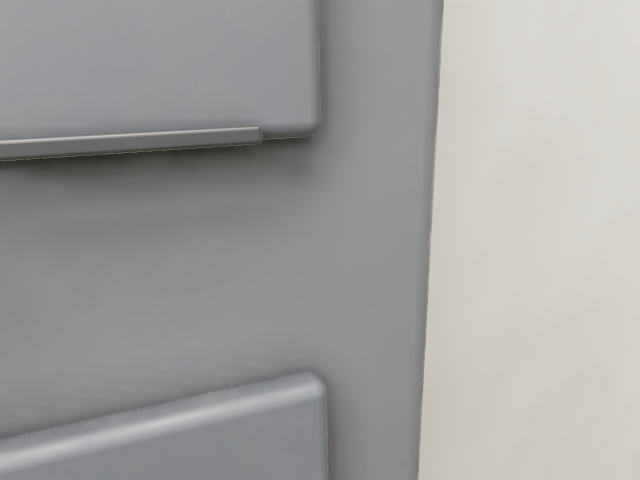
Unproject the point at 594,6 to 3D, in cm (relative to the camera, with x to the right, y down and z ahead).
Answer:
(42.2, -35.9, 75.3)

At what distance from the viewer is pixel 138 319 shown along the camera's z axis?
0.308 m

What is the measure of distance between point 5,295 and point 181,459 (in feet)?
0.486

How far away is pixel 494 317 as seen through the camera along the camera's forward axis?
0.875 m

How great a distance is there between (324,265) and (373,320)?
0.207 ft

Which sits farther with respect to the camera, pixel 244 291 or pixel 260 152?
pixel 244 291

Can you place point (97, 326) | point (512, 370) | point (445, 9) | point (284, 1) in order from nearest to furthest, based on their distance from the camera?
point (284, 1)
point (97, 326)
point (445, 9)
point (512, 370)

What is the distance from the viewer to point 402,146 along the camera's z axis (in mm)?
334

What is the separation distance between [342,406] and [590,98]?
69.9 cm

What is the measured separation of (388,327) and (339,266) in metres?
0.069

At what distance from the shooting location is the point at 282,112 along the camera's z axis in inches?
10.82

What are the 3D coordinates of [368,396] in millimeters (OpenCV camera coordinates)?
(39, 124, 389)

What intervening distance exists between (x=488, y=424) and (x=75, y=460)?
2.767ft

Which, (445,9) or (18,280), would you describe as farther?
(445,9)

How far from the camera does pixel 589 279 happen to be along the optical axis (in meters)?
0.929

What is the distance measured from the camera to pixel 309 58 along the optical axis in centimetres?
27.1

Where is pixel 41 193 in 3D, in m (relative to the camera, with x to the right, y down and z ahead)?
(-0.153, -0.025, 0.269)

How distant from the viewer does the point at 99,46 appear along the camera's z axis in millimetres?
236

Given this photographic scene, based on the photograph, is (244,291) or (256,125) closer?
(256,125)

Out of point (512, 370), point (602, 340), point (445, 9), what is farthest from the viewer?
point (602, 340)

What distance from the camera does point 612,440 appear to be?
111.0cm

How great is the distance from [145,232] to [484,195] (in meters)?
0.622

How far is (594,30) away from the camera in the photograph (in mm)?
766
